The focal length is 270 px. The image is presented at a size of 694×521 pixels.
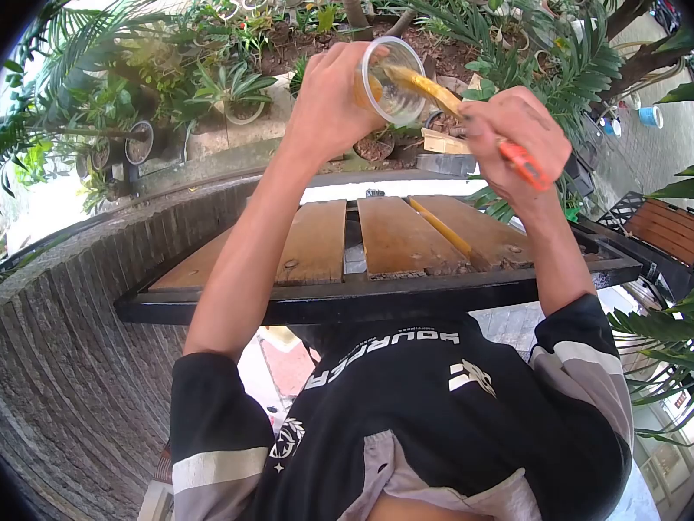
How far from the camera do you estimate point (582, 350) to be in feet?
0.568

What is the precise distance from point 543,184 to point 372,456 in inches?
8.76

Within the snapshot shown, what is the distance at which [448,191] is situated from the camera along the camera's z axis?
879mm

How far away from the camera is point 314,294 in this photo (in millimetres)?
296

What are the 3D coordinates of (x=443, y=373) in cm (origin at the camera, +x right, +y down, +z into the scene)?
(8.5, 10.0, 21.1)

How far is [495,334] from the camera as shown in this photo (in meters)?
1.579

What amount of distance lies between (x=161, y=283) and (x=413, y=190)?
839 millimetres

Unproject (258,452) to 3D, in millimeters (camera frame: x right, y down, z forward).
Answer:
(-82, 172, 185)

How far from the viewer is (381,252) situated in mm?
382

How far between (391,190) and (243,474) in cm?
95.5

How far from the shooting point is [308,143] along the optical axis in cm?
20.6

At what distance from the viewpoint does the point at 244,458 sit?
0.563 ft

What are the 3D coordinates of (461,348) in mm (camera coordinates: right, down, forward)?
(123, 95, 257)

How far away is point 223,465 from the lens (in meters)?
0.151

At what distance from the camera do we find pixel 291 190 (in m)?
0.221
